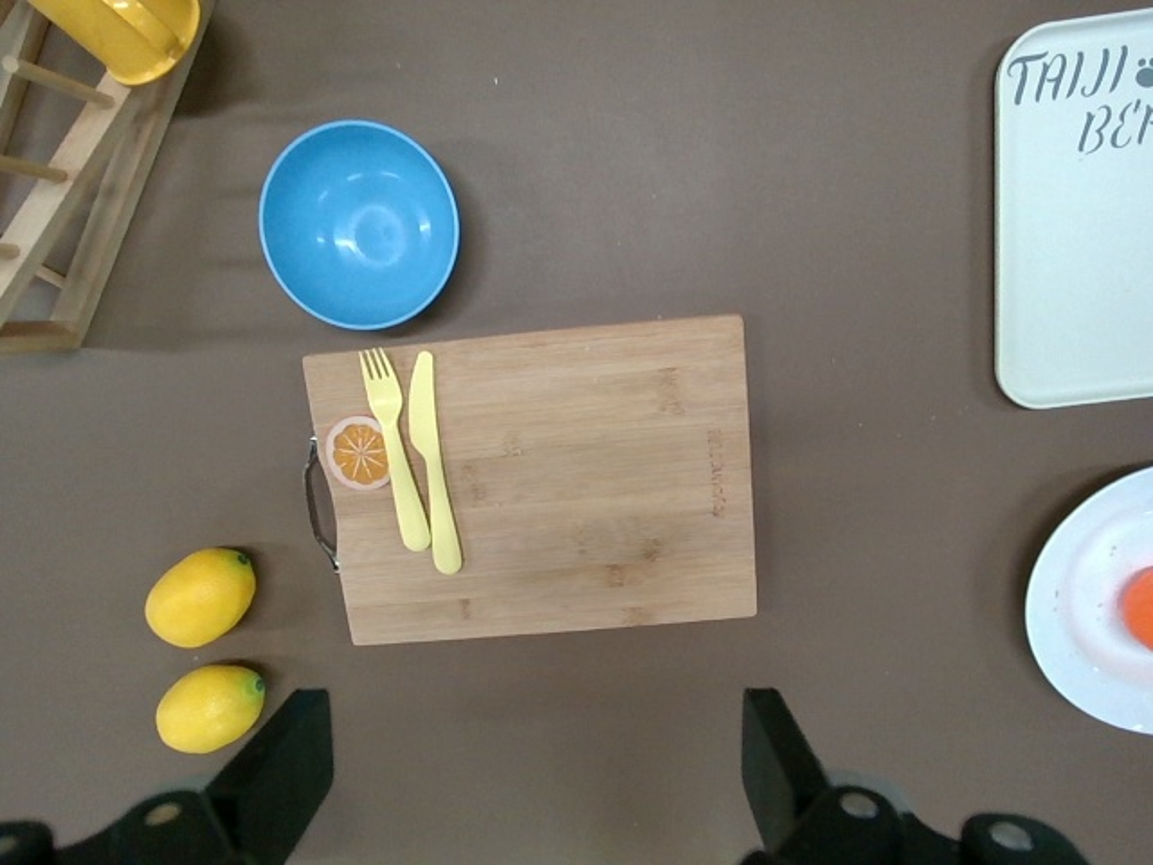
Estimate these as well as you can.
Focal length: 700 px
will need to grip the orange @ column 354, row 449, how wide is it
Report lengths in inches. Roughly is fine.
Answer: 2 inches
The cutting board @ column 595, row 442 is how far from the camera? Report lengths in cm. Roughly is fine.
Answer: 53 centimeters
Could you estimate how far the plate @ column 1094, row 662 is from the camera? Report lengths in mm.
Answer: 558 millimeters
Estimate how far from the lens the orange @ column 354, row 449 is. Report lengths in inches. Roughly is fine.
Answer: 21 inches
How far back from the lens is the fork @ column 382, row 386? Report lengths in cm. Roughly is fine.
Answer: 52 centimeters
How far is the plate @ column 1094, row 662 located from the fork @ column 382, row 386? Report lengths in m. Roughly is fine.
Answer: 0.60 meters
